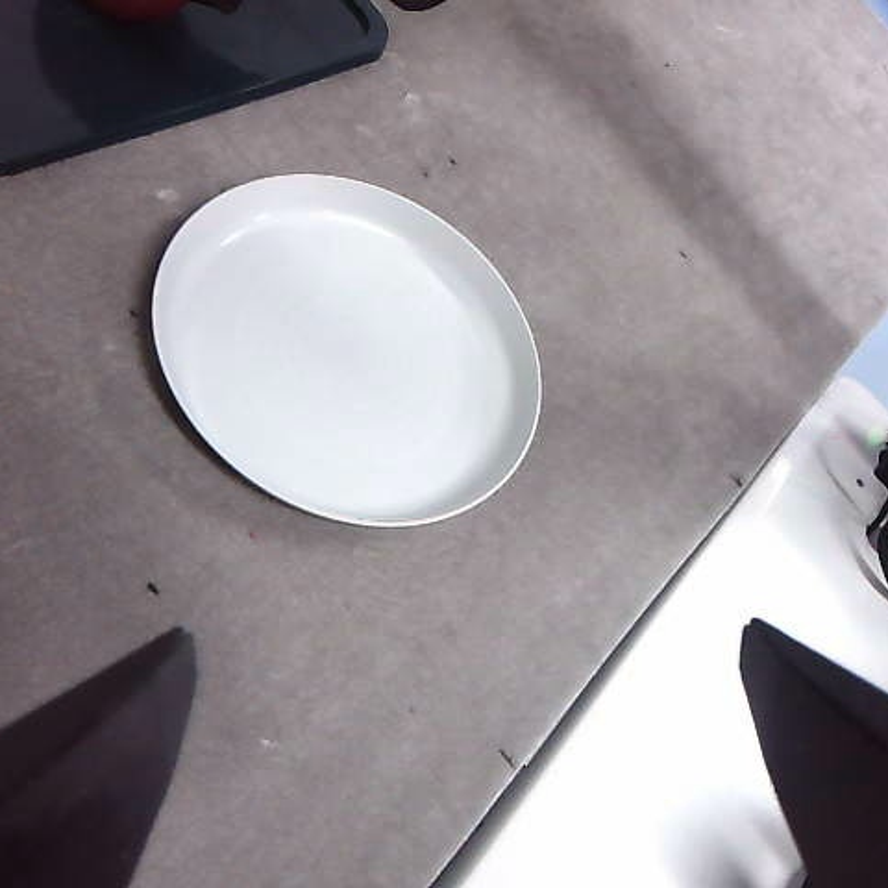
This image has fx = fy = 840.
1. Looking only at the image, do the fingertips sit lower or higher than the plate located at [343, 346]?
Lower
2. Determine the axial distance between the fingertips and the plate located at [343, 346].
29.0 centimetres
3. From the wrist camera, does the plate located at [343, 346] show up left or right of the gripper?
Left
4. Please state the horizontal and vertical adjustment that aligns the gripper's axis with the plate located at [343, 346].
6.3 centimetres to the left and 2.6 centimetres down
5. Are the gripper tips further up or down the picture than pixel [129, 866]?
Up
